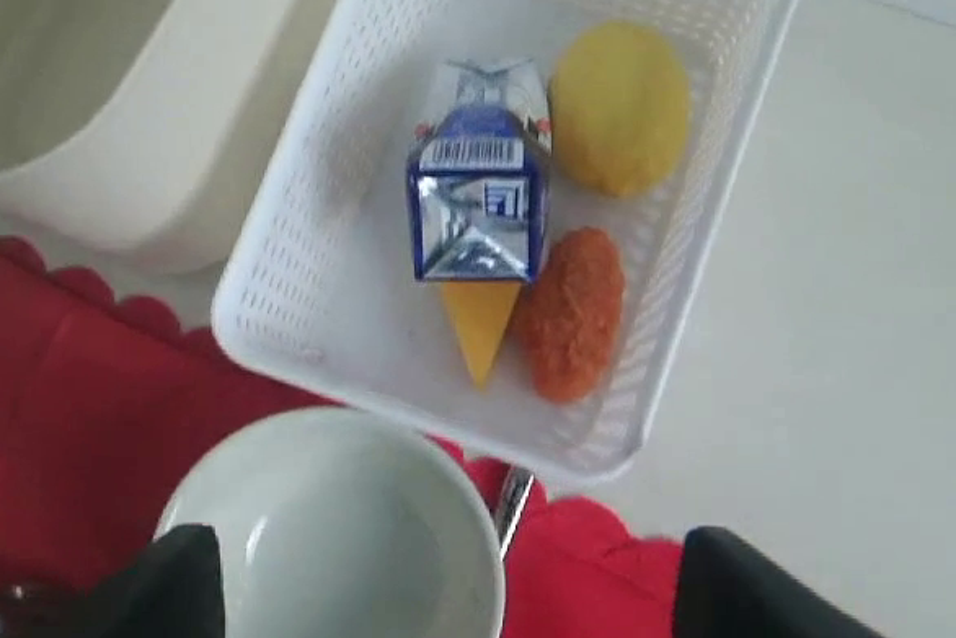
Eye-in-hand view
Camera-to-carton at (x=478, y=196) range?
Answer: 27.0 cm
which direction should the robot hand go, and how much, to face the carton at (x=478, y=196) straight on
Answer: right 1.1 cm, then up 3.1 cm
